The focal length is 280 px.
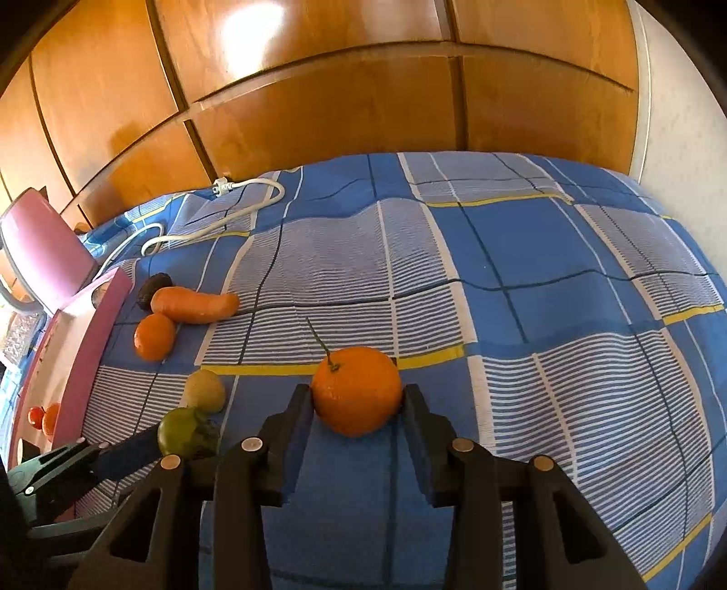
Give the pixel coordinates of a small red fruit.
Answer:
(34, 416)

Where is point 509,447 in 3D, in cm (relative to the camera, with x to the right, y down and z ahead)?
(6.6, 5.6, 9.8)

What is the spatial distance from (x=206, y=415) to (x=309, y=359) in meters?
0.07

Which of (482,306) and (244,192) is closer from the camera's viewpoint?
(482,306)

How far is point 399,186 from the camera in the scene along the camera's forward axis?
255 millimetres

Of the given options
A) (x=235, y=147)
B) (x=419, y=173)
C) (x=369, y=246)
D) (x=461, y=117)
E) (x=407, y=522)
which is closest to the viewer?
(x=407, y=522)

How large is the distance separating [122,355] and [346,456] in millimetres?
225

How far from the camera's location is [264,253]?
229 millimetres

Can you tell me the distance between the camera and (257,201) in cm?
29.7

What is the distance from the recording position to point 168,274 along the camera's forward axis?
24.1cm

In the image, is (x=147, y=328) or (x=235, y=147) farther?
(x=235, y=147)

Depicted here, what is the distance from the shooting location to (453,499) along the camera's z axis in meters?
0.06

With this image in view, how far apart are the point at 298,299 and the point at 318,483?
0.12 meters

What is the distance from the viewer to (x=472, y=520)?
1.83 inches

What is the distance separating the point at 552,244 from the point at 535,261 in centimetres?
3.0

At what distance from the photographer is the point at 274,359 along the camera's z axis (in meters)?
0.16

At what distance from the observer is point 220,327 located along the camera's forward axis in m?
0.19

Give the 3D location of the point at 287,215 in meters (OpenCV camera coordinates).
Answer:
(-0.069, -0.102, 0.260)
